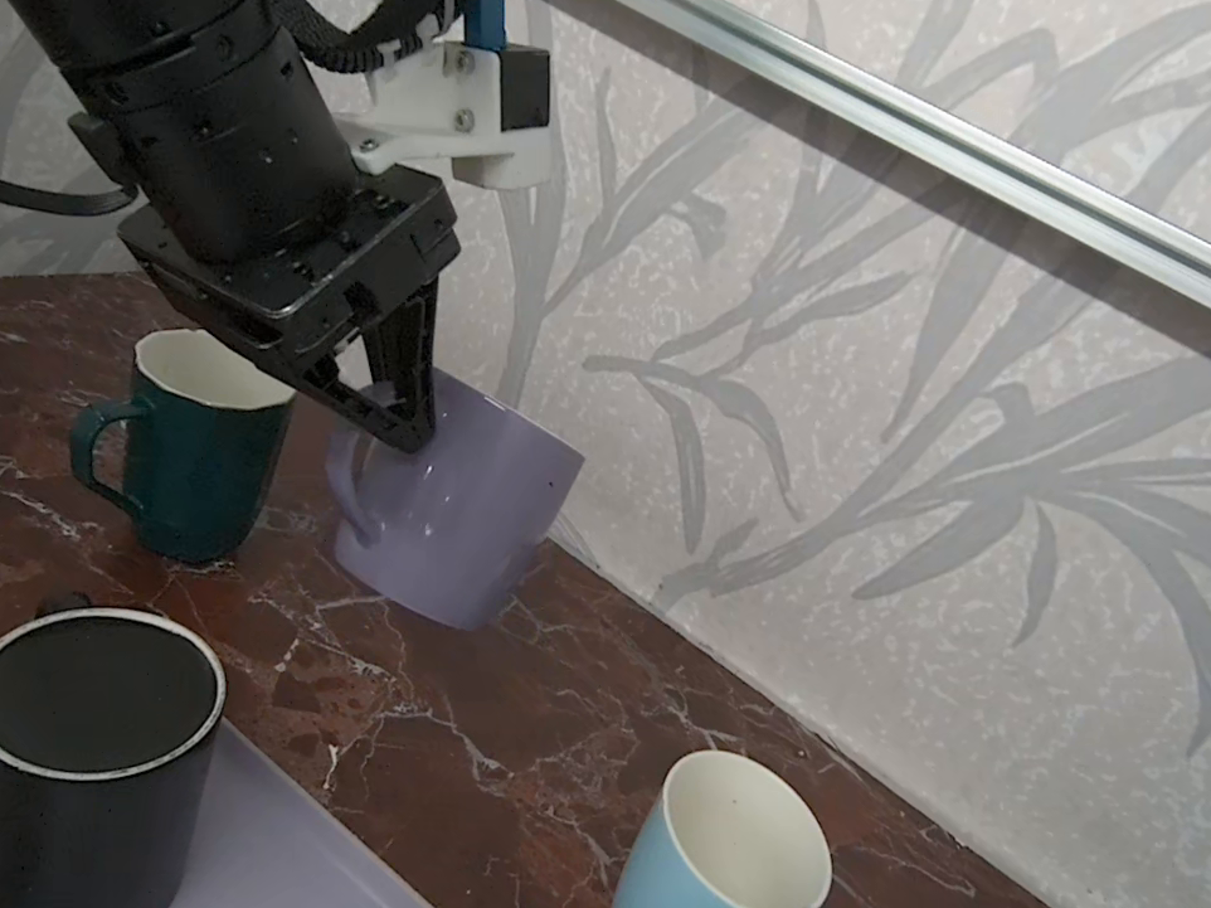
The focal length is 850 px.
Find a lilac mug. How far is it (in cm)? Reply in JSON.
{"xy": [456, 514], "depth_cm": 33.2}
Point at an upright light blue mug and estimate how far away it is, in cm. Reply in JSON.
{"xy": [713, 896], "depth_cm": 34.1}
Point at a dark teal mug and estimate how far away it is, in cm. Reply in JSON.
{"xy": [189, 464], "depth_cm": 47.1}
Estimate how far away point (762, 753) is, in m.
0.59
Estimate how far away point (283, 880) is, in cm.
37.9
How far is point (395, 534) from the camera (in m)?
0.33
